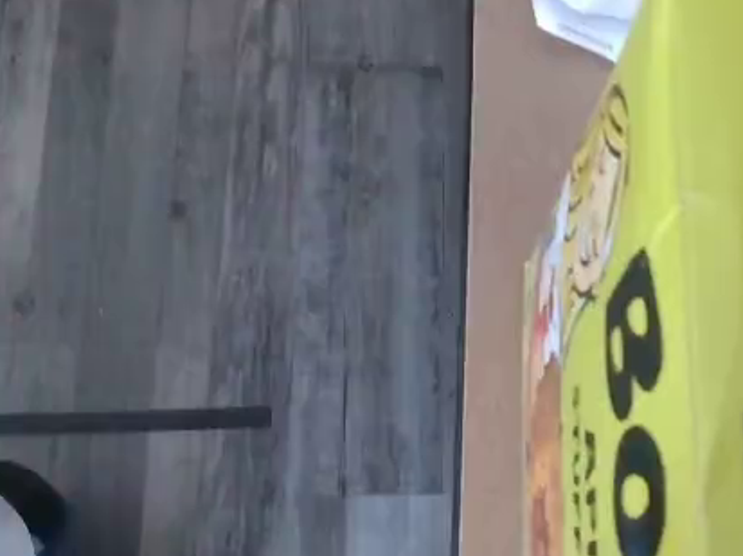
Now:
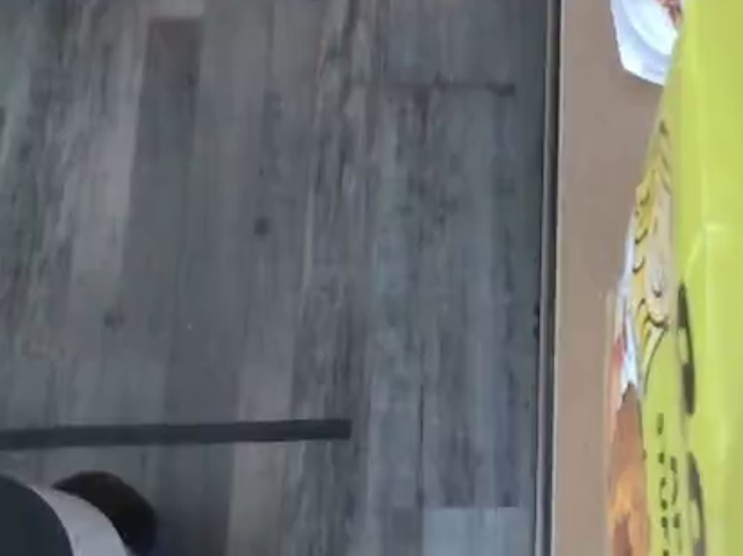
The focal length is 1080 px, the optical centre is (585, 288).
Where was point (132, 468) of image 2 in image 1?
[41, 458]
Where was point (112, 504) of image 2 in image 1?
[20, 495]
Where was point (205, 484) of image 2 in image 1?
[119, 474]
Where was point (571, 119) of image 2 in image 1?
[484, 78]
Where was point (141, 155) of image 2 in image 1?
[51, 135]
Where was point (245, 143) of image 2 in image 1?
[161, 123]
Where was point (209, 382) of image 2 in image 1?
[122, 368]
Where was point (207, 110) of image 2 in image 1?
[121, 89]
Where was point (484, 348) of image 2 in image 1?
[409, 333]
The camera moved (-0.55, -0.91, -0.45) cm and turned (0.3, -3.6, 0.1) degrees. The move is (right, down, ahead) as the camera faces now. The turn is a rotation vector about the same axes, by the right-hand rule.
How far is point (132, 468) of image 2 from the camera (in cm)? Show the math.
Same point in image 1: (41, 458)
Lens distortion: small
With the camera's turn undone = (41, 458) rotated by (-0.3, 3.6, -0.1) degrees = (123, 460)
Parallax in x = 123 - 132 = -9 px, too small to triangulate
Depth by eye ~ 97.3 cm
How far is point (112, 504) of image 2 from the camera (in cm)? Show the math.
Same point in image 1: (20, 495)
Lens distortion: small
With the camera's turn undone = (20, 495) rotated by (-0.3, 3.6, -0.1) degrees = (104, 495)
Parallax in y = 495 - 504 = -9 px, too small to triangulate
Depth by eye ~ 82.3 cm
